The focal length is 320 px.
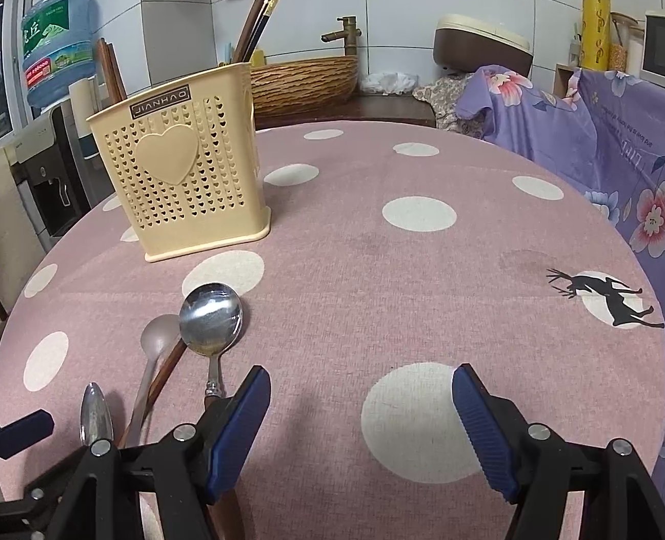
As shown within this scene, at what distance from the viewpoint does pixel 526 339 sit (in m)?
0.165

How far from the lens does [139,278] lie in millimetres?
258

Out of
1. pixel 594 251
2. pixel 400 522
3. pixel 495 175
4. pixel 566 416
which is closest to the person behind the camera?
pixel 400 522

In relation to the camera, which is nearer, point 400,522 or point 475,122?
point 400,522

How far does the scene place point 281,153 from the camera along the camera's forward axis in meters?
0.474

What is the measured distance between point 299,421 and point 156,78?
1034 mm

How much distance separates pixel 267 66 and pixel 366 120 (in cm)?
28.0

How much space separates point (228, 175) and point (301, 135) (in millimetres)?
367

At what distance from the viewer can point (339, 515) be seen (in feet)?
0.347

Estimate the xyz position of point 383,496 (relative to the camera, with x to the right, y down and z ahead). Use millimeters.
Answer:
(20, 99, 111)

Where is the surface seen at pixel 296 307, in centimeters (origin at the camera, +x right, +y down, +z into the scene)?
(-2.4, 2.5, 20.9)

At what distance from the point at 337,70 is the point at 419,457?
0.817 meters

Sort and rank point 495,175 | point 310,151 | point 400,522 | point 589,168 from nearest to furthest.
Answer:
point 400,522, point 495,175, point 310,151, point 589,168

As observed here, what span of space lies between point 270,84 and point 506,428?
0.798 meters

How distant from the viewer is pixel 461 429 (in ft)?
0.428

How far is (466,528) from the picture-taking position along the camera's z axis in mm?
91

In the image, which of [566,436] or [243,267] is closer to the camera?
[566,436]

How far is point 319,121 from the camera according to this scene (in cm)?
67.2

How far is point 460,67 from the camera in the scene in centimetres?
71.6

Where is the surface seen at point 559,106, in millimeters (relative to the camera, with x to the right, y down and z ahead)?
(508, -392, 515)

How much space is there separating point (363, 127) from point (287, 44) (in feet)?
2.302

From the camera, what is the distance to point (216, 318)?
0.185 meters
